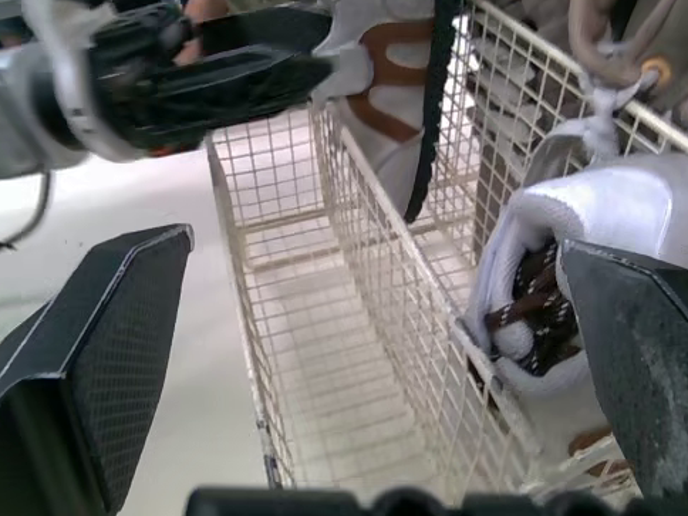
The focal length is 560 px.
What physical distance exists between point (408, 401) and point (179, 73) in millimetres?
184

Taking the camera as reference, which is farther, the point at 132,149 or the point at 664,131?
the point at 132,149

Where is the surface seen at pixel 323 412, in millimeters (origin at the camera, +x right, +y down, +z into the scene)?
(-10, 77, 279)

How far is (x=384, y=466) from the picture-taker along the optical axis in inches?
10.06

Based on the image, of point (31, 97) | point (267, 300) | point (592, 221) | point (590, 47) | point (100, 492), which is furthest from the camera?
point (267, 300)

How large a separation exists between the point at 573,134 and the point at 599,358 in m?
0.118

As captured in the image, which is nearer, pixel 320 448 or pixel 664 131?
pixel 664 131

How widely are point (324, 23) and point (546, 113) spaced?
10.7 centimetres

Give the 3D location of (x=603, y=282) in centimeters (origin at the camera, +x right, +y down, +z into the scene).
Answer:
(4.2, 0.4, 9.1)

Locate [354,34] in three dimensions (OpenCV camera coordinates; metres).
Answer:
(0.004, -0.097, 0.239)

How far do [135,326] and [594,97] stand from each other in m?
0.160

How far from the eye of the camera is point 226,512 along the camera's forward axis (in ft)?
0.151

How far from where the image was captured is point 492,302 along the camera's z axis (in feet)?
0.522

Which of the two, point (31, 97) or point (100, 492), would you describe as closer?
point (100, 492)

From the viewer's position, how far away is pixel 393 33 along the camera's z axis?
243mm

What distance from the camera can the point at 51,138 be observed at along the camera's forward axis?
24.8 centimetres

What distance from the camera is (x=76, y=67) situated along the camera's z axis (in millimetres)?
217

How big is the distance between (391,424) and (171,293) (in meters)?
0.200

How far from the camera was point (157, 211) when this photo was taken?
0.417 metres

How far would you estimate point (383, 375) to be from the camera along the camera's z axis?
289mm

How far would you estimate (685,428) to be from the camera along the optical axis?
0.229ft

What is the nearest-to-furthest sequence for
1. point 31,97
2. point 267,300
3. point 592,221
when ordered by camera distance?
point 592,221
point 31,97
point 267,300

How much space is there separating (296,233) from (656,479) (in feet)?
1.034
